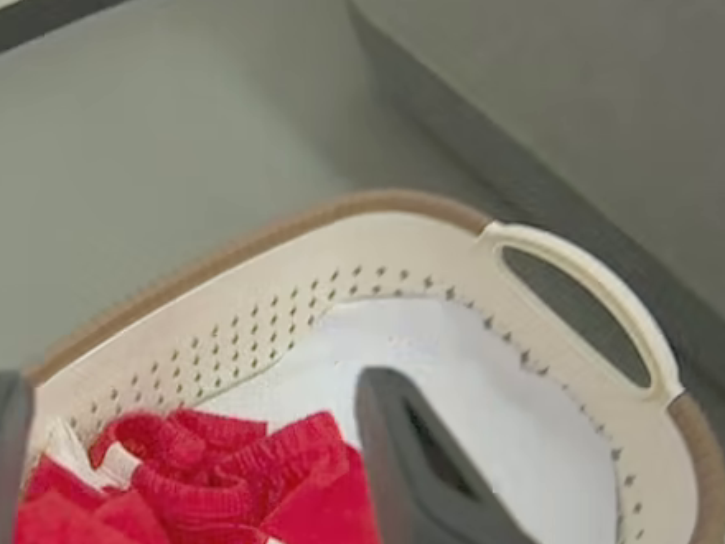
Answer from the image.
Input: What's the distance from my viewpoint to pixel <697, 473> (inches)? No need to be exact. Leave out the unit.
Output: 15
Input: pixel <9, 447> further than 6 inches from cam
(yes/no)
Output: no
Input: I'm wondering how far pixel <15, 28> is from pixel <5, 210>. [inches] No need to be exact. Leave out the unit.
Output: 7
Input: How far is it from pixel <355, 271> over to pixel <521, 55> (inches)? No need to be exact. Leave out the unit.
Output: 6
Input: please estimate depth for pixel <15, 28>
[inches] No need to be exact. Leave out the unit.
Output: 26
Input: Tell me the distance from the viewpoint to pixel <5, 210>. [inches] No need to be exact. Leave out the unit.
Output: 23
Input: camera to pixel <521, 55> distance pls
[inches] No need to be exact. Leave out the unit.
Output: 20
